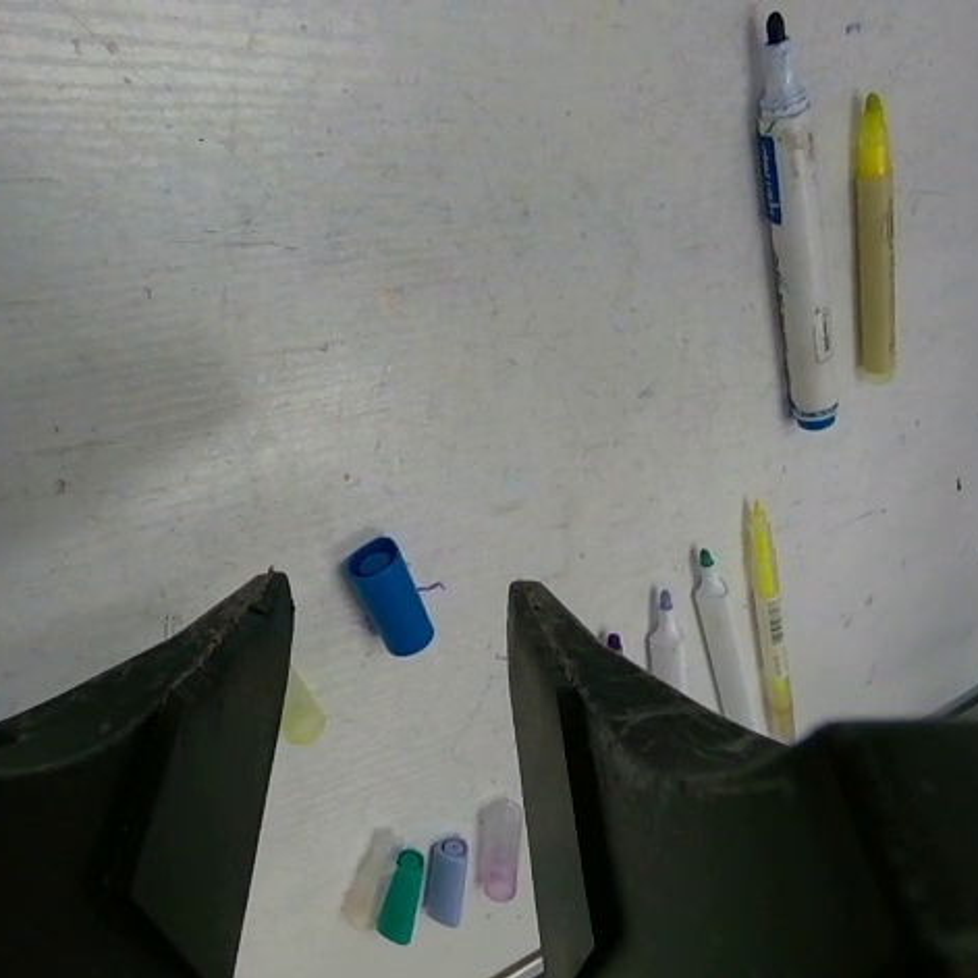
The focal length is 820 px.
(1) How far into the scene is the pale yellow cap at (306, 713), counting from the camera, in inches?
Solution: It's roughly 8.9 inches from the lens.
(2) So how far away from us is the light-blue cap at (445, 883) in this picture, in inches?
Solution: The camera is 11.1 inches from the light-blue cap at (445, 883).
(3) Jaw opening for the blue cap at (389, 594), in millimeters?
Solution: That'd be about 15 millimeters.
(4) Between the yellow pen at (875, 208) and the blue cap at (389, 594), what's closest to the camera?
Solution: That would be the blue cap.
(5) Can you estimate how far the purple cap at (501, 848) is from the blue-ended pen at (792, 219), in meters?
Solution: Straight line: 0.235 meters.
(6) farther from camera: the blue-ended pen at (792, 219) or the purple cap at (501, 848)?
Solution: I think the purple cap.
